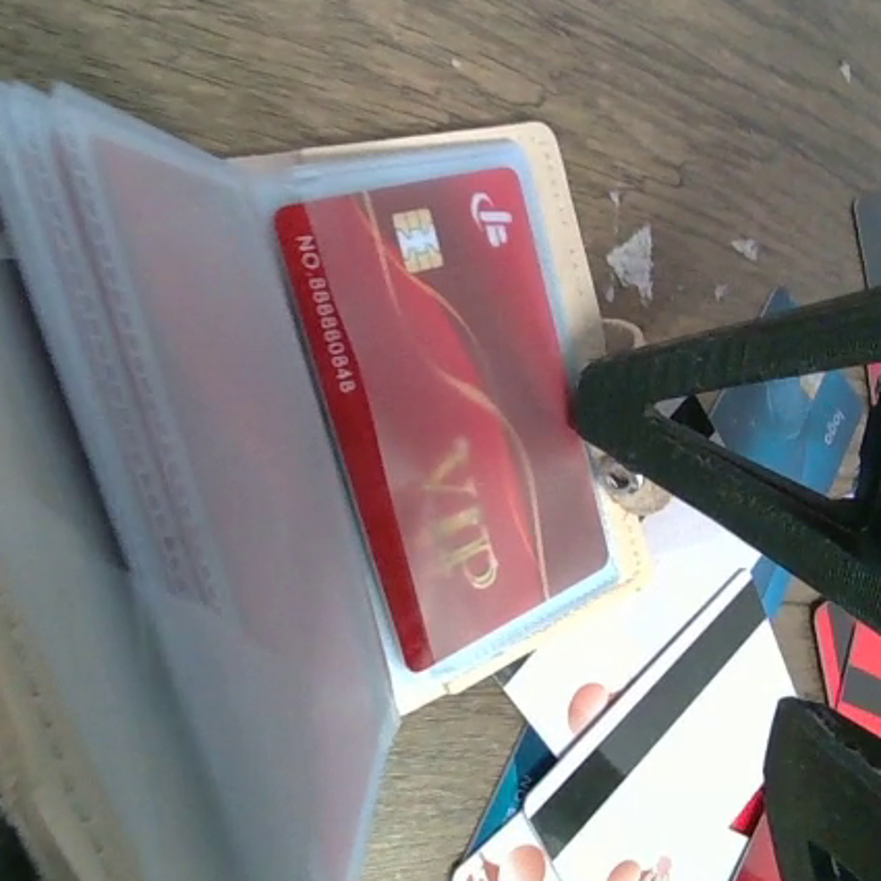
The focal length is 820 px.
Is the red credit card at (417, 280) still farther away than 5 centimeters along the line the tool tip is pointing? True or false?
True.
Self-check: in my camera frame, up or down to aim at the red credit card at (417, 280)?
Camera frame says up.
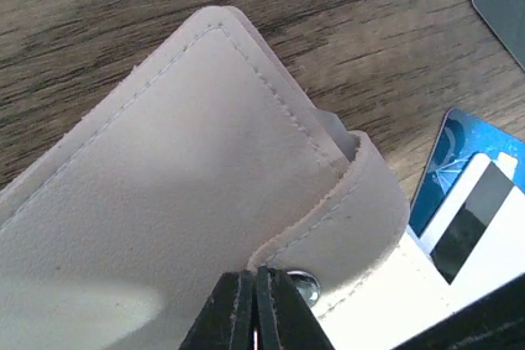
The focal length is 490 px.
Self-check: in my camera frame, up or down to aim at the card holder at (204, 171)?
Camera frame says up.
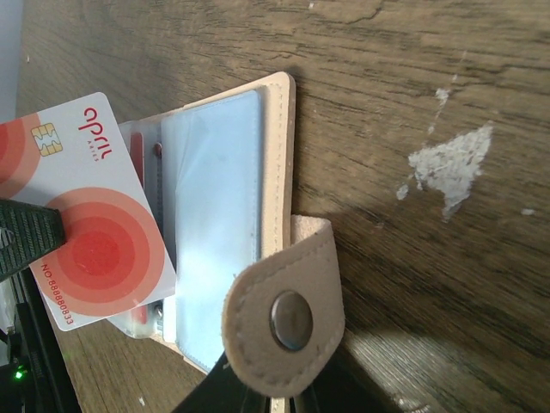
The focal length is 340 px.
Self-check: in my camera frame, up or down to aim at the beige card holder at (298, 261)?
Camera frame says up.
